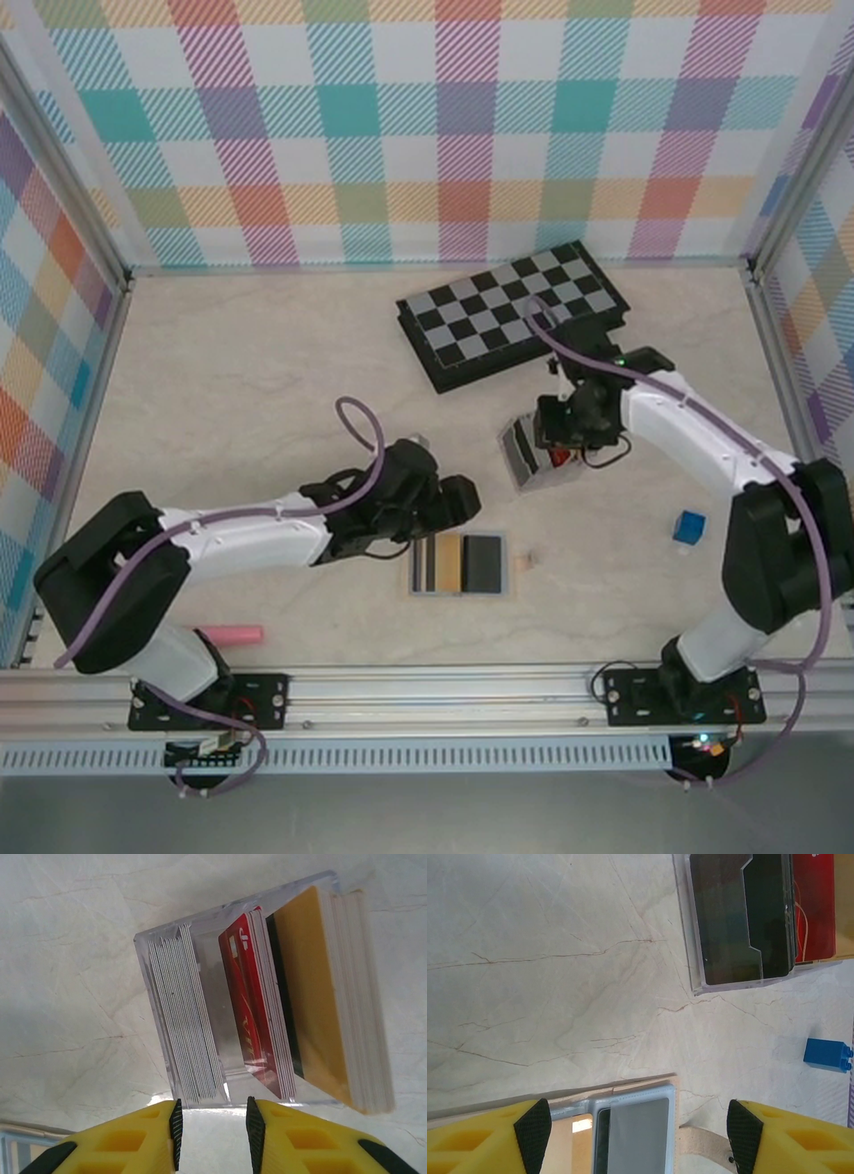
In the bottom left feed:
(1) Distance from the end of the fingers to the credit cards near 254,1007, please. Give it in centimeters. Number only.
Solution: 5.4
